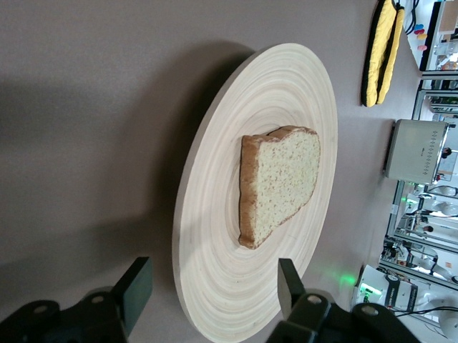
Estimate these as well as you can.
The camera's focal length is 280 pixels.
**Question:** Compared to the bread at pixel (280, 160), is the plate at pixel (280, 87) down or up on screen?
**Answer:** Up.

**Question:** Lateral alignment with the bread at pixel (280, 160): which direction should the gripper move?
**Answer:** Right.

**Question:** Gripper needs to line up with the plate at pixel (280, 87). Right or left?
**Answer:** Right.

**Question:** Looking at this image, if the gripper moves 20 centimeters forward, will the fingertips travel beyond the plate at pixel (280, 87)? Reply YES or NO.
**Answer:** YES.

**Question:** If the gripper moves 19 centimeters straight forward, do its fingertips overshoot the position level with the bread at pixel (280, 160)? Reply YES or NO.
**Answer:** YES.

